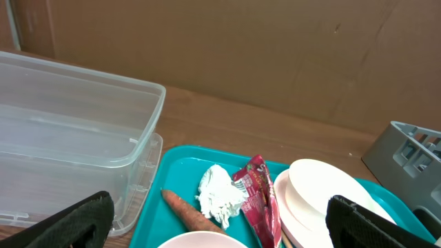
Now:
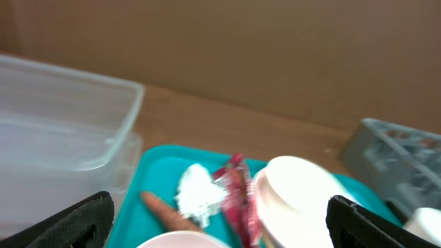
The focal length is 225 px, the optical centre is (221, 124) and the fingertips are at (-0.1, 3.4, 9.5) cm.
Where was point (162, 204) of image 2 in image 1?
[184, 204]
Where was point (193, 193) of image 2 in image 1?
[214, 193]
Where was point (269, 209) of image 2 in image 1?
[290, 212]
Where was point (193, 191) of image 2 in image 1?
[214, 191]
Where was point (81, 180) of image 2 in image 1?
[108, 177]
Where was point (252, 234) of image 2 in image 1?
[273, 237]
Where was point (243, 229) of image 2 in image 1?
[264, 231]
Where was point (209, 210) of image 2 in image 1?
[229, 211]
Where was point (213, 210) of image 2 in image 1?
[234, 211]
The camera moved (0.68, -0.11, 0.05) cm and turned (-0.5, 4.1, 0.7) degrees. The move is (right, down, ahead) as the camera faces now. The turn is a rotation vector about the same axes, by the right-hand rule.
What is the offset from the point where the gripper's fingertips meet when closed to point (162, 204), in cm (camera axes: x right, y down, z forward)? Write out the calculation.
Match in image 1: (184, 204)
Lens distortion: small
Corrected for the turn = (184, 204) rotated by (0.5, -4.1, -0.7) degrees = (168, 203)
Parallax in x = 168 - 162 = 6 px, too small to triangulate
Estimated depth: about 26.5 cm
Right of the camera = (x - centre x) * depth / focal length = (162 - 221) * 26.5 / 225 = -6.9 cm
Down from the camera = (y - centre y) * depth / focal length = (204 - 124) * 26.5 / 225 = 9.4 cm
From the fingertips = (right, down, depth) - fingertips = (-6.9, 9.4, 26.5) - (-0.1, 3.4, 9.5) = (-6.8, 6.0, 17.0) cm
Between the fingers? no
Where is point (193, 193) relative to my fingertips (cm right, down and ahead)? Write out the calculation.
Match in image 1: (214, 193)
Lens distortion: small
Corrected for the turn = (214, 193) rotated by (0.5, -4.1, -0.7) degrees = (199, 191)
Parallax in x = 199 - 193 = 6 px, too small to triangulate
Estimated depth: about 28.0 cm
Right of the camera = (x - centre x) * depth / focal length = (193 - 221) * 28.0 / 225 = -3.5 cm
Down from the camera = (y - centre y) * depth / focal length = (193 - 124) * 28.0 / 225 = 8.6 cm
From the fingertips = (right, down, depth) - fingertips = (-3.5, 8.6, 28.0) - (-0.1, 3.4, 9.5) = (-3.4, 5.2, 18.5) cm
Between the fingers? no
